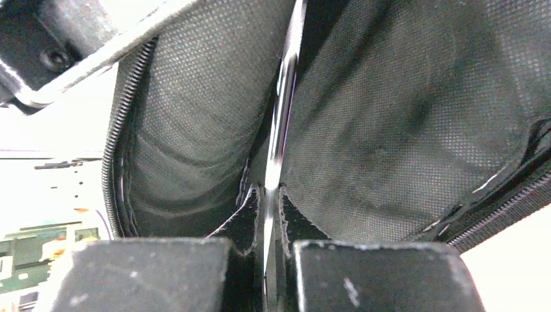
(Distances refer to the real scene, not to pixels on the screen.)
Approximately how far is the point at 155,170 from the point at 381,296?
0.417ft

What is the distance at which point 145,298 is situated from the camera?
0.030m

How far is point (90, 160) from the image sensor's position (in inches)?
16.43

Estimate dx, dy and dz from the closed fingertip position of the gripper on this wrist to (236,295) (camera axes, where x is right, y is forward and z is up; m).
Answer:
(-0.004, -0.106, -0.005)

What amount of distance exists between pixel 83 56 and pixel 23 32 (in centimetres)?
1.5

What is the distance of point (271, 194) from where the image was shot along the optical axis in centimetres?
12.6

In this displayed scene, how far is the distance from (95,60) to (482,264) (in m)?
0.200

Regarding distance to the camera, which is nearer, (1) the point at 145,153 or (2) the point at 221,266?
(2) the point at 221,266

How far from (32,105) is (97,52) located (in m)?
0.030

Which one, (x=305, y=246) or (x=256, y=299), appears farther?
(x=256, y=299)

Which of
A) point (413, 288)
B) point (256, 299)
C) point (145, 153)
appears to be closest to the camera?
point (413, 288)

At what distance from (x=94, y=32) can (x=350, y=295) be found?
92 mm

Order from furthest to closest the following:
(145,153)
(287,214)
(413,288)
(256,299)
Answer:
(145,153) → (287,214) → (256,299) → (413,288)

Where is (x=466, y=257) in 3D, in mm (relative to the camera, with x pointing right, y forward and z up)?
(110, 159, -57)

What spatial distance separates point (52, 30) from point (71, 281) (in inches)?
3.37

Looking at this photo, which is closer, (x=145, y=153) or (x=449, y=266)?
(x=449, y=266)

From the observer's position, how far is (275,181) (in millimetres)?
143

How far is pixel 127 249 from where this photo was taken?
34 millimetres

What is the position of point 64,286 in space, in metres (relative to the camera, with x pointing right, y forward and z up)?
(-0.023, 0.031, -0.014)

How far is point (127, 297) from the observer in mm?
30

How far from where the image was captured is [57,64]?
85 millimetres

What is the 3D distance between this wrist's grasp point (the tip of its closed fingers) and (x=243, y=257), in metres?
0.108

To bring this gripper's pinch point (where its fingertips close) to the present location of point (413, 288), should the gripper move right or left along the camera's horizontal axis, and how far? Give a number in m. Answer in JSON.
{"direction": "right", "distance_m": 0.017}

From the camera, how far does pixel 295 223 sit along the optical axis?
9.0 cm

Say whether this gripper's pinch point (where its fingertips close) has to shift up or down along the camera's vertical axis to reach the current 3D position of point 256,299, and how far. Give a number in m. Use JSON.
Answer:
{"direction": "down", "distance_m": 0.017}

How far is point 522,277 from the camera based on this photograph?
141 mm

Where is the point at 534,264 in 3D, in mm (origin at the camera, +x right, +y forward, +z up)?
(128, 137, -53)
